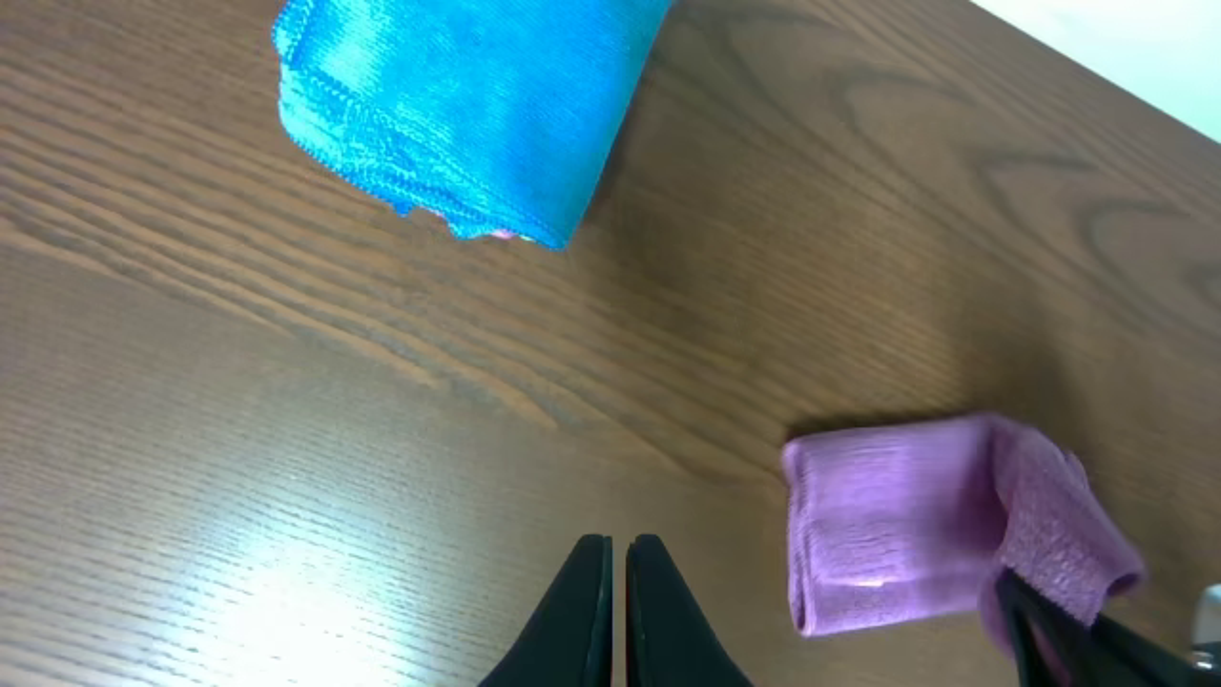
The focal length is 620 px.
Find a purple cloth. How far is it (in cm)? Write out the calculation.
Pixel: (943, 502)
Opposite edges: (960, 419), (968, 610)
Span in the image = sqrt((968 - 960)^2 + (610 - 419)^2) = 191 px
True span: about 11.7 cm
Depth = focal length * true span / span in the image = 620 * 11.7 / 191 = 38.0 cm
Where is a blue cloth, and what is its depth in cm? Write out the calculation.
Pixel: (455, 98)
Opposite edges: (283, 124), (620, 124)
Span in the image = 620 - 283 = 337 px
True span: about 13.7 cm
Depth = focal length * true span / span in the image = 620 * 13.7 / 337 = 25.2 cm
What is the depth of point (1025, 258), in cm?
40.9
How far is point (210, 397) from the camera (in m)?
0.292
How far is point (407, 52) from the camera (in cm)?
22.9
